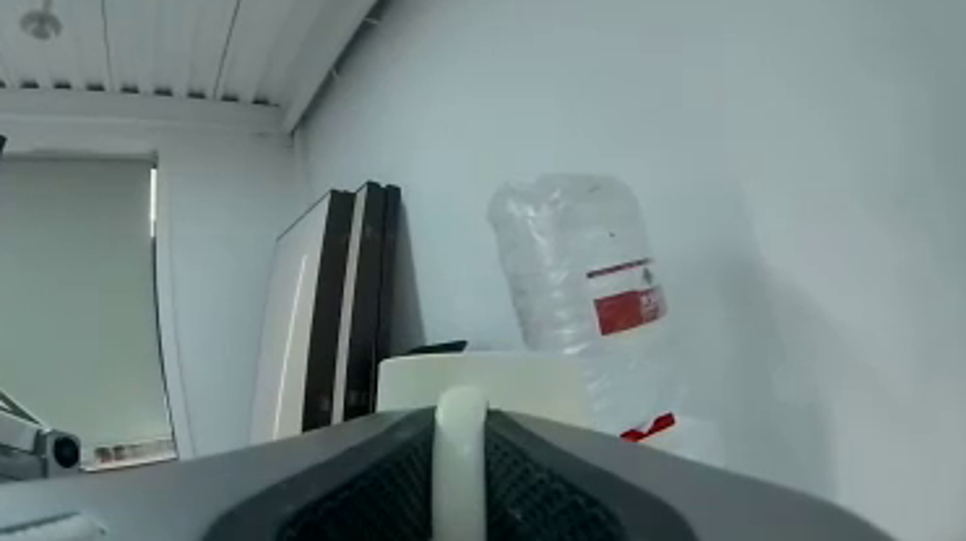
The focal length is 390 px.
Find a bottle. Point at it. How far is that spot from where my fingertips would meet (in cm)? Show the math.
Where the fingertips would meet: pixel (444, 406), depth: about 10.7 cm
Bottle: pixel (581, 269), depth: about 59.1 cm
Ahead = object depth - fingertip depth = 59.1 - 10.7 = 48.4 cm
Right of the fingertips: about 18.1 cm
Down from the fingertips: about 2.1 cm
Total distance = sqrt(ahead^2 + right^2 + down^2) = sqrt(48.4^2 + 18.1^2 + 2.1^2) = 51.7 cm
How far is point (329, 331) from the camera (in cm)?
144.5
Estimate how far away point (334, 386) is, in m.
1.38
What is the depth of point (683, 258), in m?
0.83
